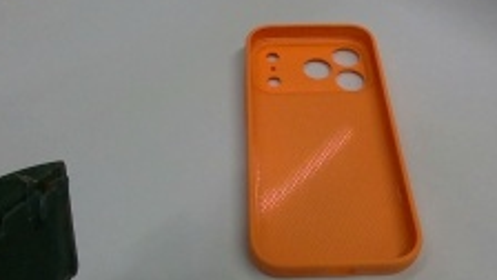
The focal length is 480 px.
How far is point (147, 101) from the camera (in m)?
0.268
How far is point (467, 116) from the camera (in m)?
0.262
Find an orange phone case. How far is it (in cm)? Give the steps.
Position in the image: (333, 210)
Edge pixels: (250, 151), (398, 148)
Size in pixels = sqrt((398 - 250)^2 + (151 - 148)^2) = 148 px
Actual size: about 7.5 cm
Distance = focal length * actual size / size in pixels = 480 * 7.5 / 148 = 24.3 cm
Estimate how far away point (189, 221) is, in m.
0.223
